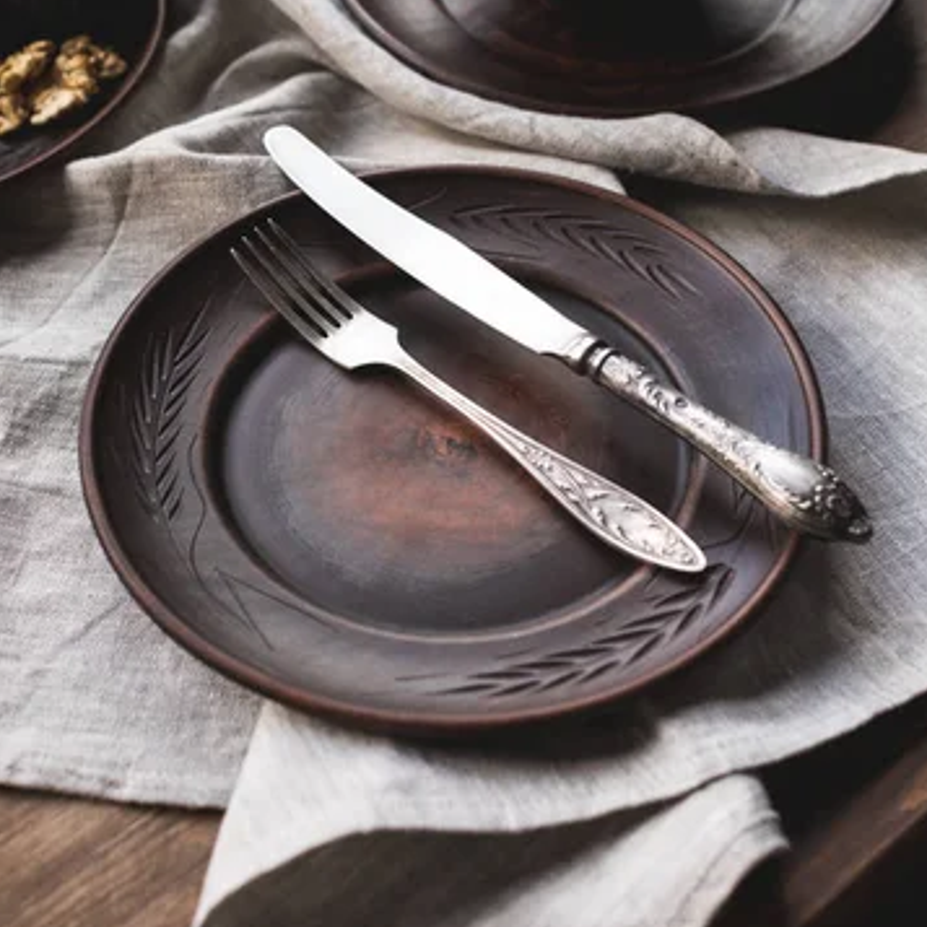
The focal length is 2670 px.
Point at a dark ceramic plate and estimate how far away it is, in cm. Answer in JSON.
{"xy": [424, 502], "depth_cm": 86.6}
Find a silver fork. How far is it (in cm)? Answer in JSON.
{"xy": [383, 349], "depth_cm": 90.8}
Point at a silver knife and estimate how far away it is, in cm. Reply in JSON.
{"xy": [569, 341], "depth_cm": 88.4}
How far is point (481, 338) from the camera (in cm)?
92.0
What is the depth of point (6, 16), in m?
1.038
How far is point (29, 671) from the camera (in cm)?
84.4
